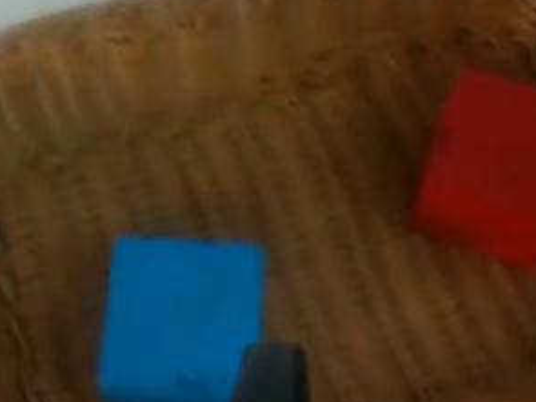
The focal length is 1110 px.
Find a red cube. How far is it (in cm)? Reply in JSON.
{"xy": [504, 182], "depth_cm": 37.5}
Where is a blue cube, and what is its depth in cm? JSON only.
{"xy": [184, 302], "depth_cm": 35.4}
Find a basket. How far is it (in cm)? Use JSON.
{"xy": [257, 100], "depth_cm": 44.2}
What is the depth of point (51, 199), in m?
0.421
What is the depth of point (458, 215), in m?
0.387
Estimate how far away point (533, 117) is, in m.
0.385
